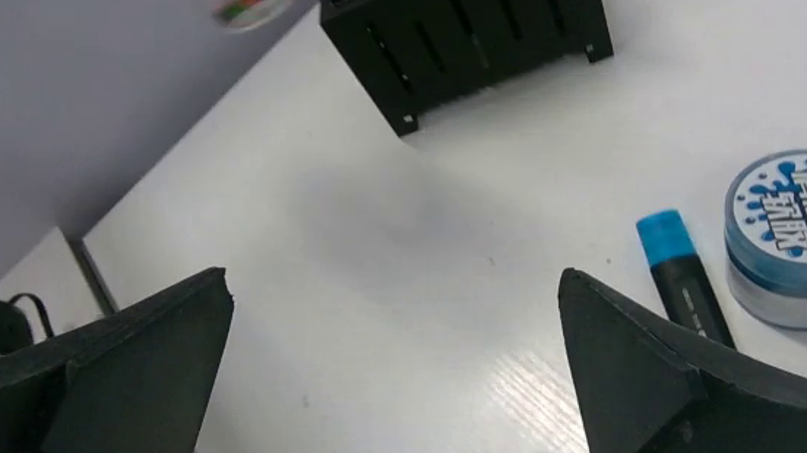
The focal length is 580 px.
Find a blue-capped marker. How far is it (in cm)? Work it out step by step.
Position in the image: (673, 266)
Opposite edges: (660, 293), (706, 275)
Apparent span = sqrt((706 - 660)^2 + (293 - 275)^2) = 49 px
Actual span: about 2.6 cm
Distance from the camera = focal length * actual span / apparent span = 580 * 2.6 / 49 = 30.8 cm
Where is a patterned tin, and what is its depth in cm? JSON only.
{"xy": [800, 237], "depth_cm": 24.6}
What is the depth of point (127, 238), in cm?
60.1
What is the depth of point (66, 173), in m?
0.64
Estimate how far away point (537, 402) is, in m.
0.33
